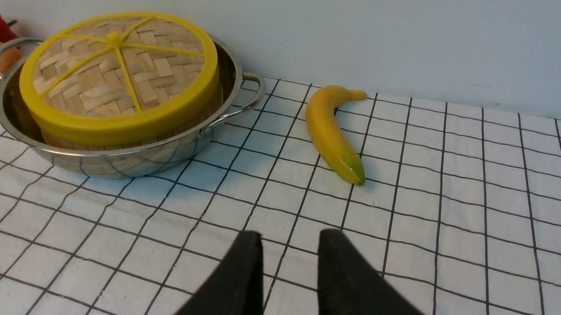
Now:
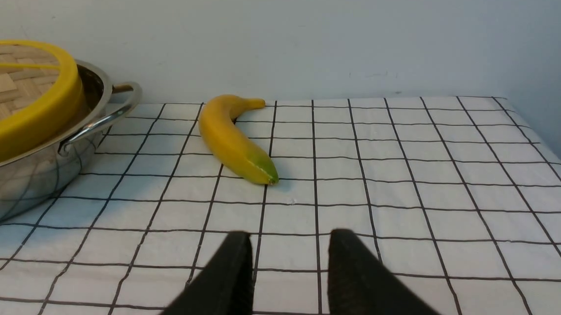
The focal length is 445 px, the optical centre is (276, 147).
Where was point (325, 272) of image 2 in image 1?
[386, 274]
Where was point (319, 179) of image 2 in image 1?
[400, 186]
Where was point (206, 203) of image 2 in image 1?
[303, 189]
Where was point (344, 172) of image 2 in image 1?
[424, 183]
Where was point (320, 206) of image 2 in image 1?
[395, 213]
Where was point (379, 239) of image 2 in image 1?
[439, 256]
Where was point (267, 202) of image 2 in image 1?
[352, 199]
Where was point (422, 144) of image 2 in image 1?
[504, 168]
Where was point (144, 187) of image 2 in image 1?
[256, 163]
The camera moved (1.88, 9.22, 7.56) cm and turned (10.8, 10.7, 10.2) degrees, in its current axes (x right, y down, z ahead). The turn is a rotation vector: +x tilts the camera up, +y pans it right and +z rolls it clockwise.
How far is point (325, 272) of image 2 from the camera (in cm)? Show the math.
Same point in image 1: (386, 274)
Lens distortion: small
Without the rotation = (386, 274) rotated by (-10.8, -10.7, -10.2) degrees = (334, 349)
Parallax in y = 349 − 272 = 77 px
Pixels from centre = 349 − 147 = 202 px
Depth = (focal length × move down − pixels from centre × move ahead) ÷ parallax = (445 × 9.22 − 202 × 7.56) ÷ 77 = (4102.9 − 1527.12) ÷ 77 = 2575.78 ÷ 77 = 33.5 cm
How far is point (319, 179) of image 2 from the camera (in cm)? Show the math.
Same point in image 1: (400, 186)
Lens distortion: small
Without the rotation = (400, 186) rotated by (-10.8, -10.7, -10.2) degrees = (329, 254)
Parallax in y = 254 − 179 = 75 px
Pixels from centre = 254 − 147 = 107 px
Depth = (focal length × move down − pixels from centre × move ahead) ÷ parallax = (445 × 9.22 − 107 × 7.56) ÷ 75 = (4102.9 − 808.92) ÷ 75 = 3293.98 ÷ 75 = 43.9 cm
